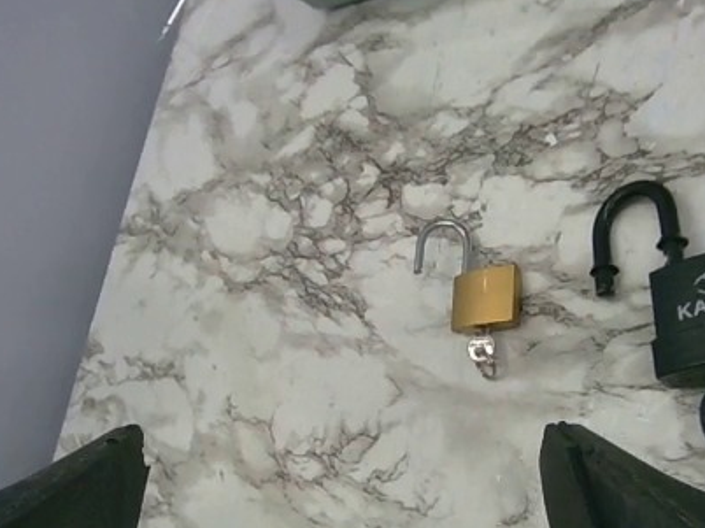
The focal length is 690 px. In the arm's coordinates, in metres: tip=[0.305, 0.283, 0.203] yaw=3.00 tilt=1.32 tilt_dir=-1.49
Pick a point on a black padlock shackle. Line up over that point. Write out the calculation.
Black padlock shackle: pixel (642, 190)
Going straight down, the gripper lands at: (662, 521)
Offset right in the picture ~ 0.020 m (as if seen from straight overhead; perspective puts the point's pixel left of the landing spot)
Offset up in the picture ~ 0.145 m
Picture right, in the arm's axes = (cos(yaw), sin(yaw)) = (cos(3.00), sin(3.00)) = (-0.990, 0.141)
Picture up, in the arm's axes = (-sin(yaw), cos(yaw)) = (-0.141, -0.990)
Move = offset right * picture right + offset up * picture up = 0.020 * (-0.990, 0.141) + 0.145 * (-0.141, -0.990) = (-0.040, -0.141) m
New position = tip + move = (0.305, 0.283) + (-0.040, -0.141) = (0.265, 0.142) m
Distance to move = sqrt((-0.040)**2 + (-0.141)**2) = 0.147 m
Lined up already (within 0.02 m)? 0.147 >= 0.02, so no
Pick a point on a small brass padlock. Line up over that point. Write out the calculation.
Small brass padlock: pixel (486, 292)
Going straight down, the gripper lands at: (662, 521)
Offset right in the picture ~ -0.065 m
Offset up in the picture ~ 0.120 m
Picture right, in the arm's axes = (cos(yaw), sin(yaw)) = (cos(3.00), sin(3.00)) = (-0.990, 0.141)
Picture up, in the arm's axes = (-sin(yaw), cos(yaw)) = (-0.141, -0.990)
Move = offset right * picture right + offset up * picture up = -0.065 * (-0.990, 0.141) + 0.120 * (-0.141, -0.990) = (0.047, -0.128) m
New position = tip + move = (0.305, 0.283) + (0.047, -0.128) = (0.352, 0.155) m
Distance to move = sqrt(0.047**2 + (-0.128)**2) = 0.136 m
Lined up already (within 0.02 m)? 0.136 >= 0.02, so no
